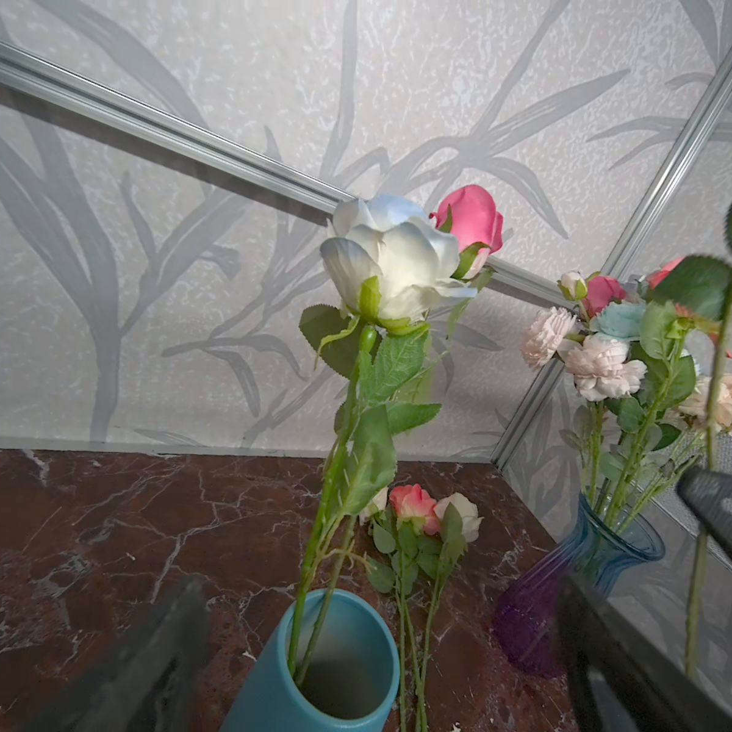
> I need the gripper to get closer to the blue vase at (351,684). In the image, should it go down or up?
down
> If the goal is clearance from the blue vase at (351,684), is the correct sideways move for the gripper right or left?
right
